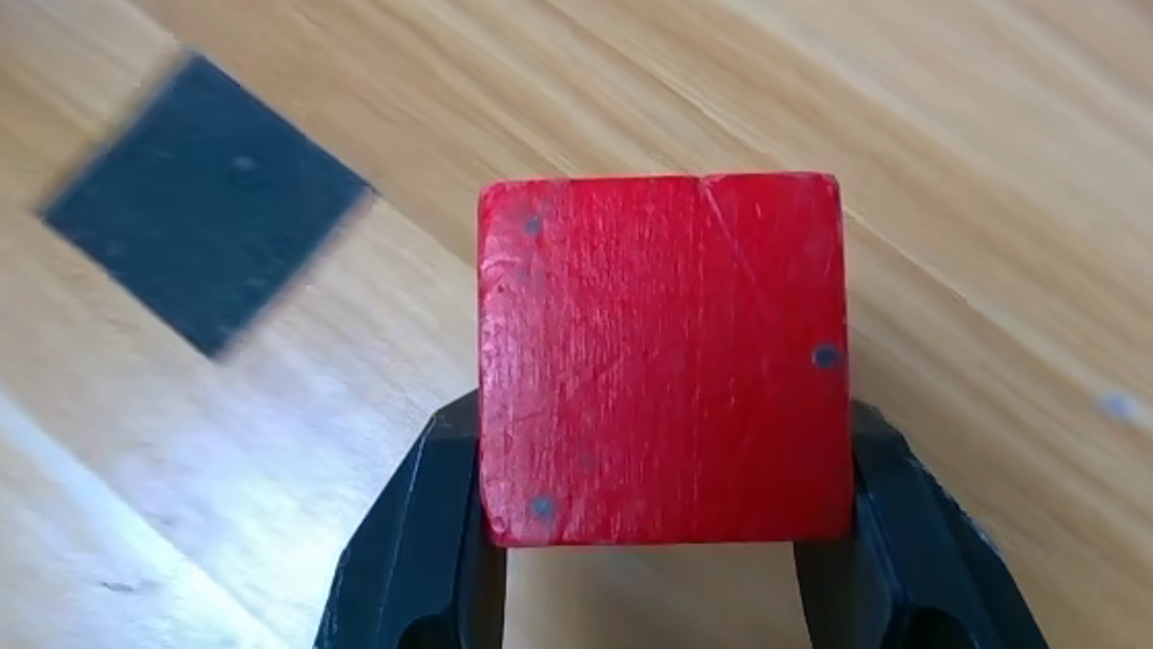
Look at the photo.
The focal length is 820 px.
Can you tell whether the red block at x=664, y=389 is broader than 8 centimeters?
no
